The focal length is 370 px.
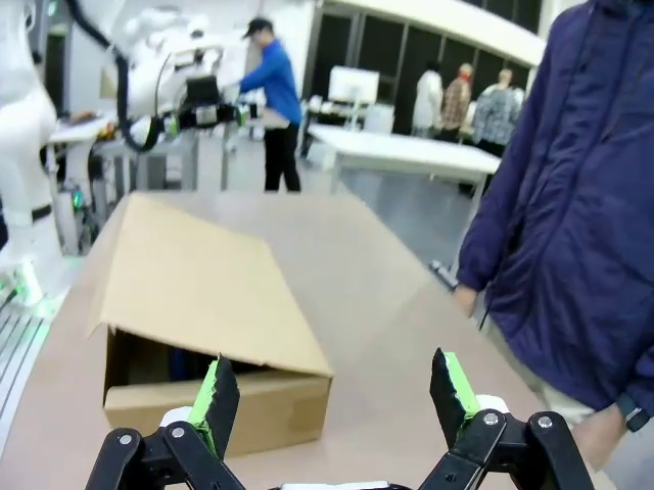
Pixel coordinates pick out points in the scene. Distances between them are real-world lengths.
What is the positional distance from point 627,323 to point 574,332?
8.3 cm

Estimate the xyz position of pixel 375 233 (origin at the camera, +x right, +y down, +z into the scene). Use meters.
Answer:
(0.102, -0.045, 0.781)

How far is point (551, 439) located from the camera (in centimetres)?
7.8

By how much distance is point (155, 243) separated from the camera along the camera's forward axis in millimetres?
344

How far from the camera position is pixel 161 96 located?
0.570 meters

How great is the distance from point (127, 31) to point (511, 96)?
401.3 cm

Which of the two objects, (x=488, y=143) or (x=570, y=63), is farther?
(x=488, y=143)

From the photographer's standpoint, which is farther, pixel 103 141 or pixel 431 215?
pixel 431 215

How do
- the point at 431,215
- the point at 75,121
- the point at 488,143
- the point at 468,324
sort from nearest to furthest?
the point at 468,324 < the point at 75,121 < the point at 431,215 < the point at 488,143

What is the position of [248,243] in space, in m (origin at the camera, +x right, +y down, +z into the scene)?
(-0.099, -0.014, 0.461)

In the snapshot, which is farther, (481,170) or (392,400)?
(481,170)

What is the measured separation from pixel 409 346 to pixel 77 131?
2.228 m

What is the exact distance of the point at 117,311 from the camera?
0.230 metres

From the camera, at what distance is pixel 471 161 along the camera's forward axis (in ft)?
6.210

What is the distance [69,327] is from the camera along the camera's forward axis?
0.397 metres

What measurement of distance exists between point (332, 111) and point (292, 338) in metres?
4.740

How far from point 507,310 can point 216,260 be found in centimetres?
45.1

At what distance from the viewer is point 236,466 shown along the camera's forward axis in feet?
0.940

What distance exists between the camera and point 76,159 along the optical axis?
5.810 ft

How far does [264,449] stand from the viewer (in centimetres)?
30.3

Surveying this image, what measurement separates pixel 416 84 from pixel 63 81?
5.647 meters

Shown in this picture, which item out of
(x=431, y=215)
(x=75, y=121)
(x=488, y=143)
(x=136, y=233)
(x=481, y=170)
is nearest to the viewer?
(x=136, y=233)

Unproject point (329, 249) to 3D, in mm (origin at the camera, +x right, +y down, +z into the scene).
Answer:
(4, -10, 690)
